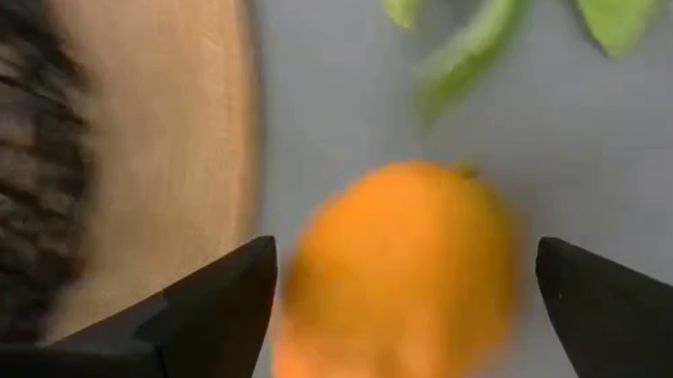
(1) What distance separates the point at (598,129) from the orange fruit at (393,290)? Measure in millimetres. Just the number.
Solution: 75
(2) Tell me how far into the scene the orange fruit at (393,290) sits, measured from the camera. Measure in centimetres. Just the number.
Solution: 9.3
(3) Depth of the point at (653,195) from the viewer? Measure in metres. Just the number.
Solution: 0.110
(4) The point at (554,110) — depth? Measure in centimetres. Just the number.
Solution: 12.0
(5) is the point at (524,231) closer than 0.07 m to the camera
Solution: no
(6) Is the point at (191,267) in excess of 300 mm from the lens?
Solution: no
